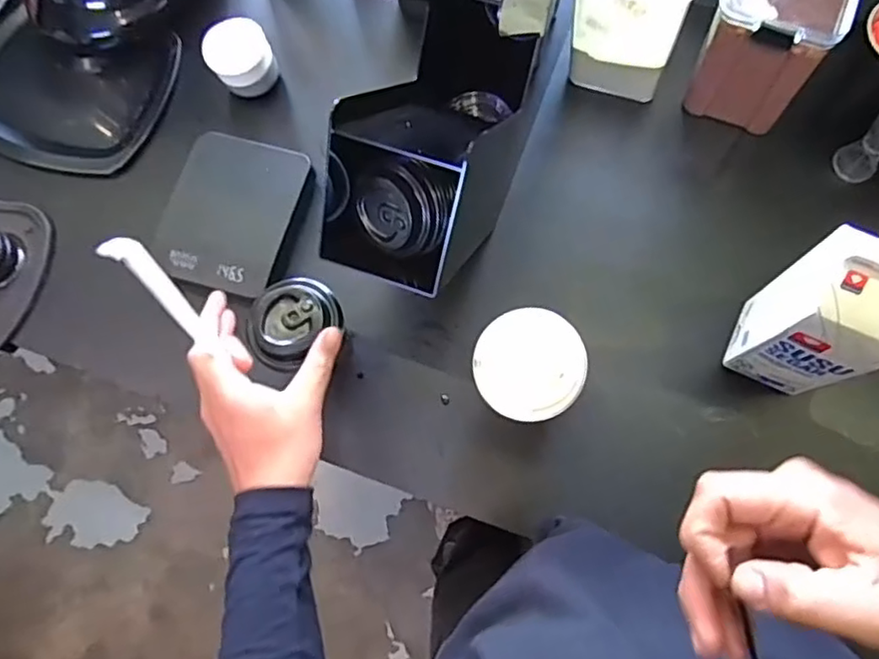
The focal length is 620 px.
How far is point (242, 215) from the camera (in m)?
0.628
